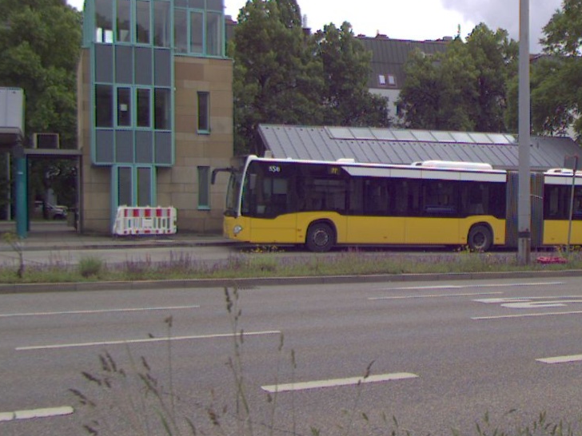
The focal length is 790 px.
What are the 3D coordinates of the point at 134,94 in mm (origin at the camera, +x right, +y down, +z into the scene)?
(-5949, -4643, 32049)

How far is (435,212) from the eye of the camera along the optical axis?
26.8 meters

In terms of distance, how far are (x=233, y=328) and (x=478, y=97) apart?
180ft

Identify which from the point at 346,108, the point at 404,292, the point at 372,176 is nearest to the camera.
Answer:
the point at 404,292

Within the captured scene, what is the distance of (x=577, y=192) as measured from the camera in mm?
29404

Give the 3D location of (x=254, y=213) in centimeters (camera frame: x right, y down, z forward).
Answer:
(-106, -12, 2507)

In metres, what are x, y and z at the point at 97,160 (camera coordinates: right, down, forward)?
(-6.60, -1.90, 28.76)

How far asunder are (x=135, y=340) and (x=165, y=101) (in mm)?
20870

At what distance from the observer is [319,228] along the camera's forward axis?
84.4ft

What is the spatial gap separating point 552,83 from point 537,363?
34.1 meters

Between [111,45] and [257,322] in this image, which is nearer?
[257,322]

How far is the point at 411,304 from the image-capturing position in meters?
12.3

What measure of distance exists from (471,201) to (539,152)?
33.5 ft

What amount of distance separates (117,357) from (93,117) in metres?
24.7

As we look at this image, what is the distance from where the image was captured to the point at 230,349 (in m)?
8.53

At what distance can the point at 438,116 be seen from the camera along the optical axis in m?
57.0

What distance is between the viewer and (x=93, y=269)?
53.1 ft

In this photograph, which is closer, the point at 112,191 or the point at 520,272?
the point at 520,272

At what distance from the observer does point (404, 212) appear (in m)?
26.4

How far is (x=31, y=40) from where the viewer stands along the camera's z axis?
45.9 m

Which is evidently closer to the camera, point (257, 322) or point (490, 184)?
point (257, 322)

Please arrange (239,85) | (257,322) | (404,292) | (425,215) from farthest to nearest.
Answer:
1. (239,85)
2. (425,215)
3. (404,292)
4. (257,322)

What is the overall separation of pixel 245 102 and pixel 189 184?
93.3 feet
